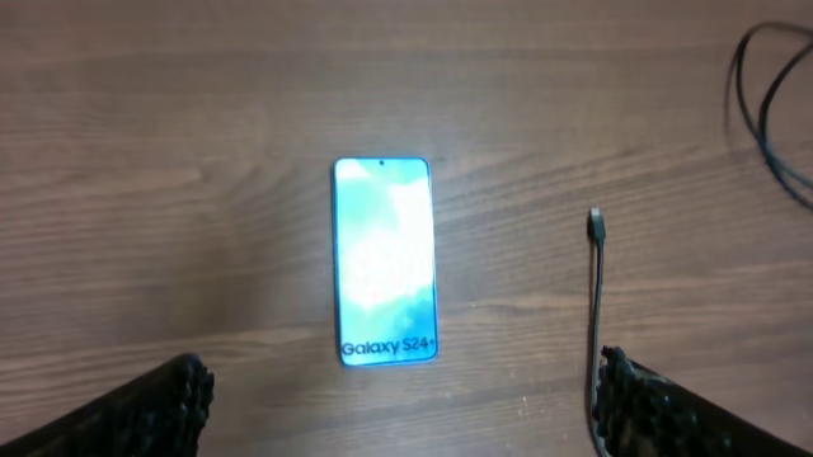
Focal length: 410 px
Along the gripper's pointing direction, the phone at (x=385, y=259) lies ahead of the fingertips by 203 millimeters.
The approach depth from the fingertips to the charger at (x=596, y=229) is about 248 millimeters.
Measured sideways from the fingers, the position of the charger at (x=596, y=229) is 163 millimeters to the right.
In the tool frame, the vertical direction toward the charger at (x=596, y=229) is down.
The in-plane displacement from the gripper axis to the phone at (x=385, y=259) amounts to 17 millimeters to the left and 88 millimeters down.
